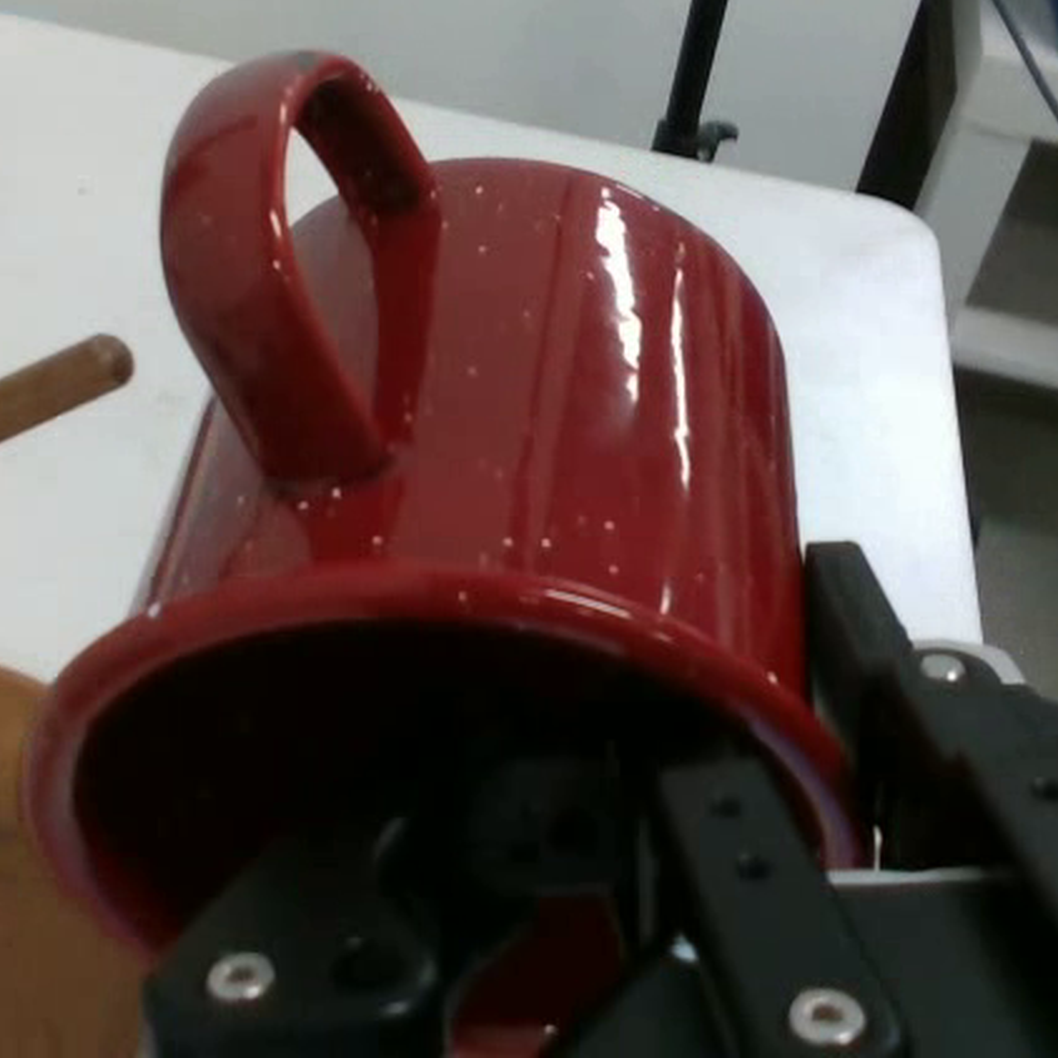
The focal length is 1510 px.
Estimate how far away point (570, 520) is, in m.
0.144
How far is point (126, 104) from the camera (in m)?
0.625
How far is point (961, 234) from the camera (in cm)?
115.0
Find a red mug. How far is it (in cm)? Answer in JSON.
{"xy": [485, 500], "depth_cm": 14.3}
